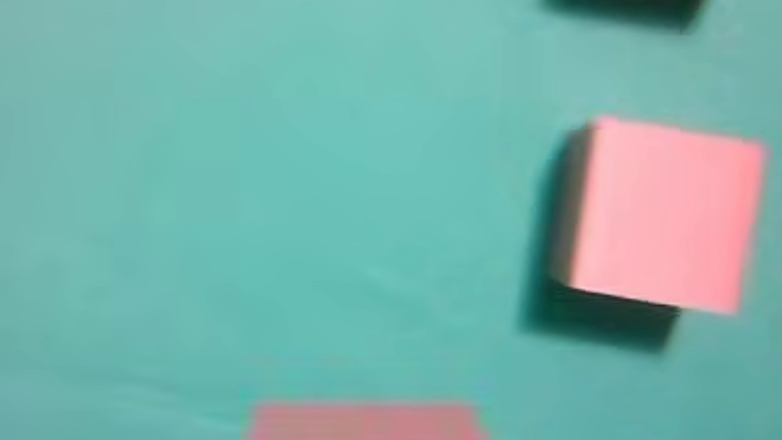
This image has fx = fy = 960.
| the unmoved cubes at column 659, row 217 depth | 17.3cm |
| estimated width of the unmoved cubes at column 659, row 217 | 3.6cm |
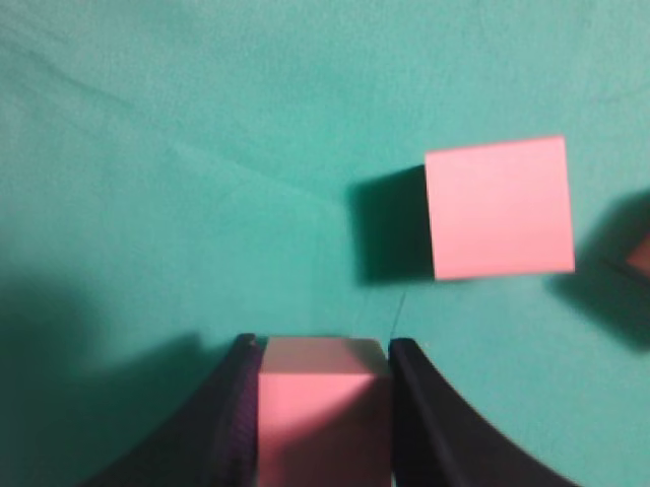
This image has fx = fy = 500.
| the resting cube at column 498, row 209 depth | 11.3cm |
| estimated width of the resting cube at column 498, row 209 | 3.0cm |
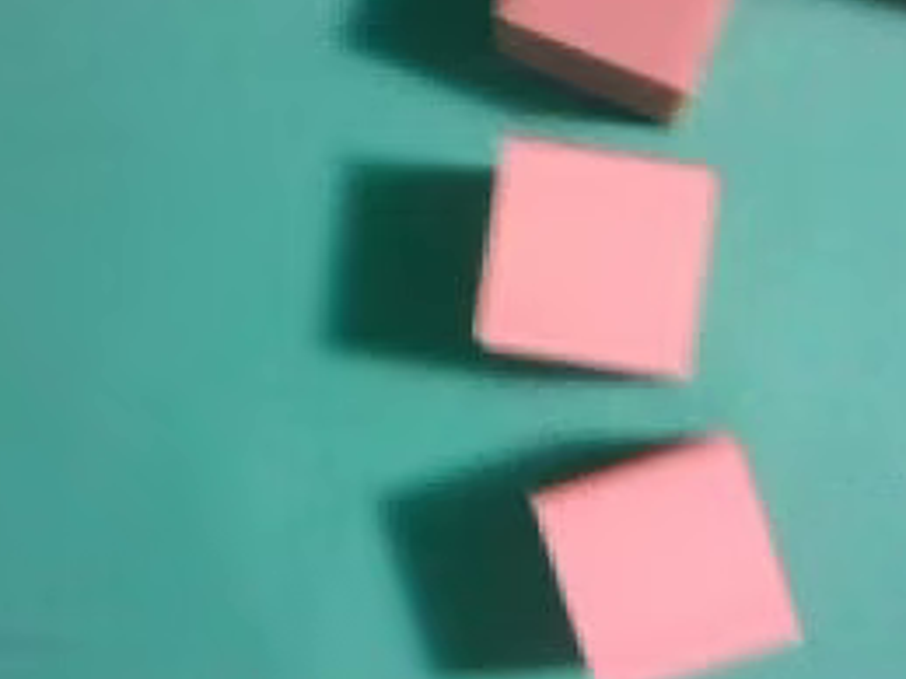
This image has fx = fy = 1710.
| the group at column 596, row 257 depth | 24.5cm |
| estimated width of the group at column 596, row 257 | 3.1cm |
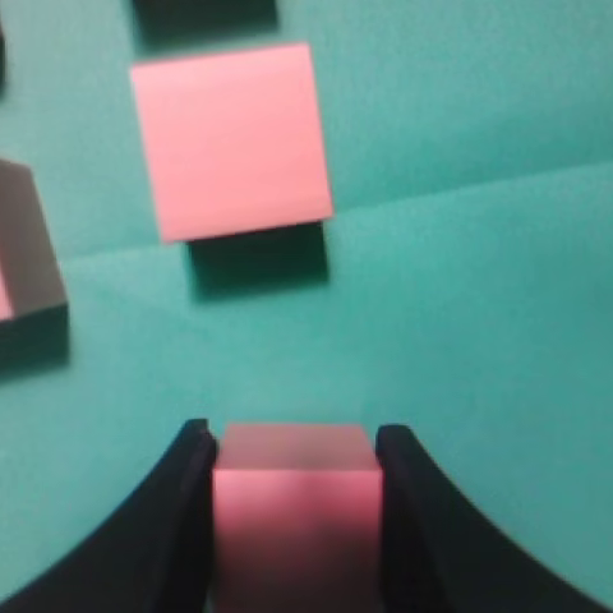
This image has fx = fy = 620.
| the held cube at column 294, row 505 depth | 10.7cm |
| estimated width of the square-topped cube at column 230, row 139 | 2.9cm |
